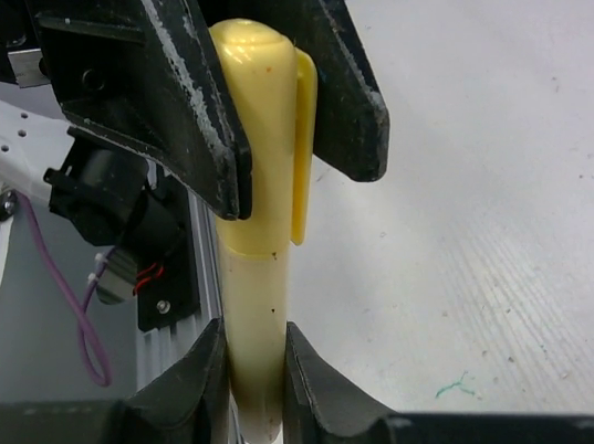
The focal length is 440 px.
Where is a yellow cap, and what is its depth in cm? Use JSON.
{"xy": [268, 119], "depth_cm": 6.7}
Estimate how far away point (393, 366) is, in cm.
30.9
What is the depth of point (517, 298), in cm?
29.0
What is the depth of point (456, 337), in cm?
29.7
